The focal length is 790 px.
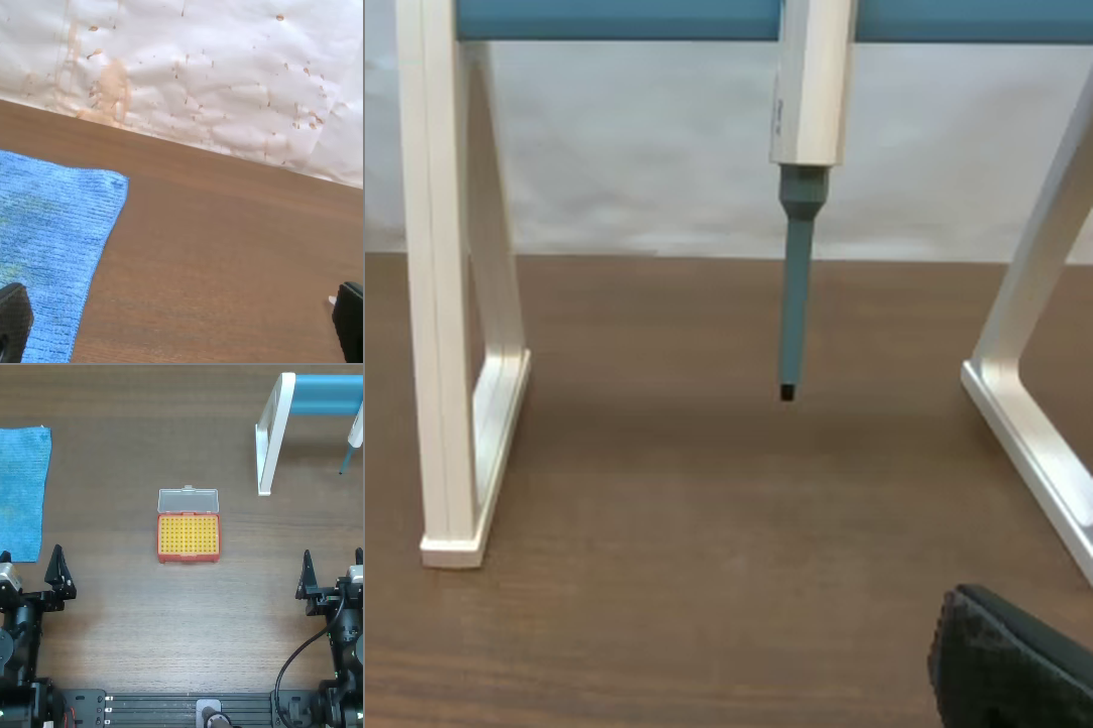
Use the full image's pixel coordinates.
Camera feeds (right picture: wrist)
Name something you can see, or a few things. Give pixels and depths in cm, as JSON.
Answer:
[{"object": "pipette", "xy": [803, 180], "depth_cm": 28.5}]

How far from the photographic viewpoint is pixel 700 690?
292 millimetres

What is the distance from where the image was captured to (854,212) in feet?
2.067

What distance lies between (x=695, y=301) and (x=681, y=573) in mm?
261

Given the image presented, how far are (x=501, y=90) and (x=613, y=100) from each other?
83 mm

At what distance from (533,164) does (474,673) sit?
405 mm

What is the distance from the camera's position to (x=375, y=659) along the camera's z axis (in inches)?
11.25

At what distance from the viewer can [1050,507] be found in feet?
1.281

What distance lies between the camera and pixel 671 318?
0.541 m

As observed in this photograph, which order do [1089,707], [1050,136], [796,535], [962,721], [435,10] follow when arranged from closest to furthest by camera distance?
[1089,707]
[962,721]
[435,10]
[796,535]
[1050,136]

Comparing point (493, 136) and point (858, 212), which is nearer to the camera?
point (493, 136)

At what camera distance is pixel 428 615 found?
0.306 meters

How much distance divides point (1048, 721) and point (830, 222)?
1.879ft

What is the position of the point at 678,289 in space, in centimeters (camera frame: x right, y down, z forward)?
(-3.9, -5.5, 57.8)

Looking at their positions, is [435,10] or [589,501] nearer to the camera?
[435,10]

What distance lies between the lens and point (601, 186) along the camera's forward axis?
0.597 metres

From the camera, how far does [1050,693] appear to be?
8.0 cm

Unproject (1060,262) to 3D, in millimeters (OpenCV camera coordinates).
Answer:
(162, -50, 418)
